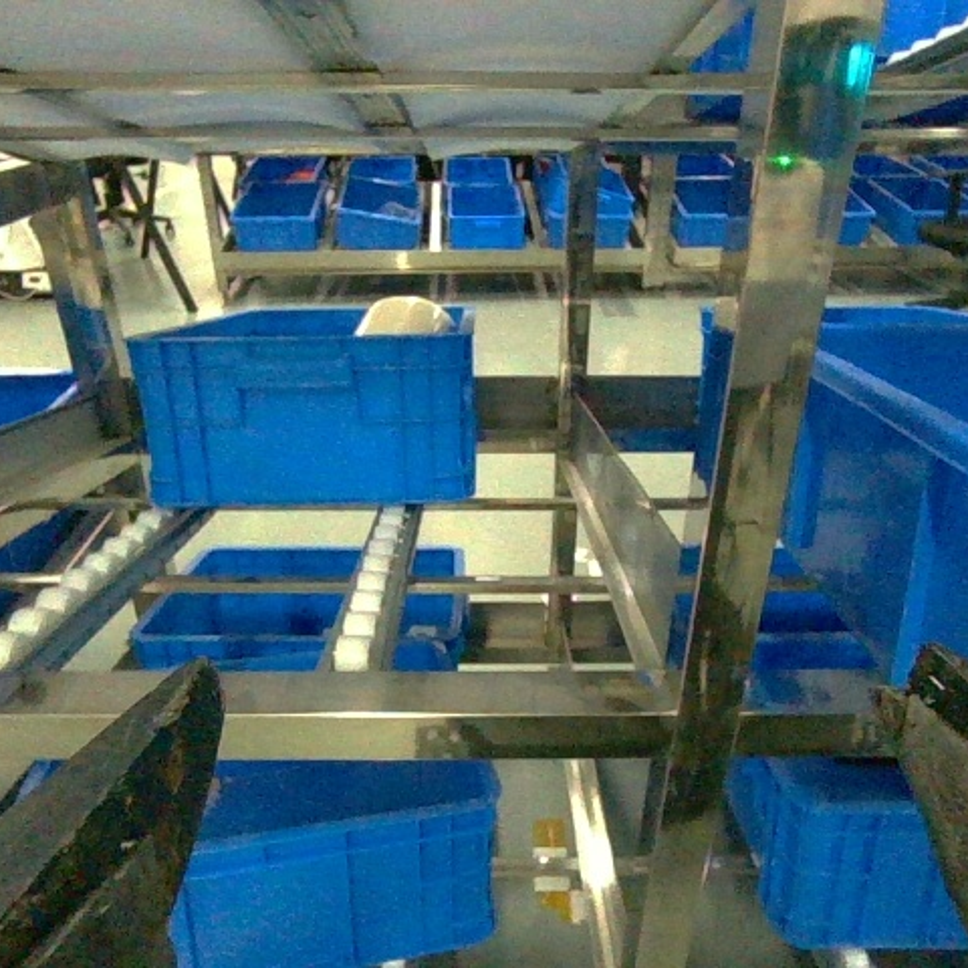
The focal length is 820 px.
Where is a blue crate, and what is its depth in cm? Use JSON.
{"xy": [271, 404], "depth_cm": 75.0}
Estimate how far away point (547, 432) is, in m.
1.172
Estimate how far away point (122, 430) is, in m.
1.116
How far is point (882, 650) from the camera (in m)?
0.489
